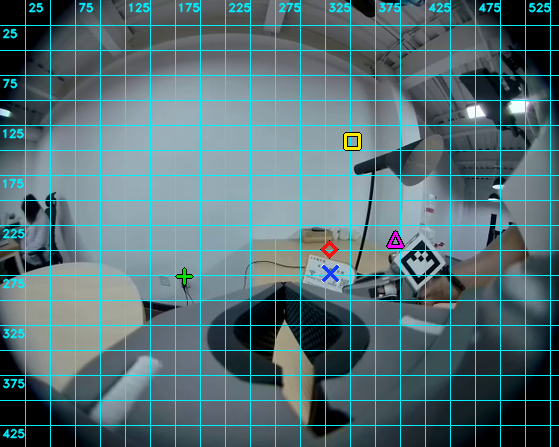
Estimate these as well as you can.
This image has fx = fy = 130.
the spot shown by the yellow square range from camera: 104.4 cm
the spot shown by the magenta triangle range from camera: 108.6 cm
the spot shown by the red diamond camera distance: 82.6 cm
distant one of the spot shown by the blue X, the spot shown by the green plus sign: the spot shown by the green plus sign
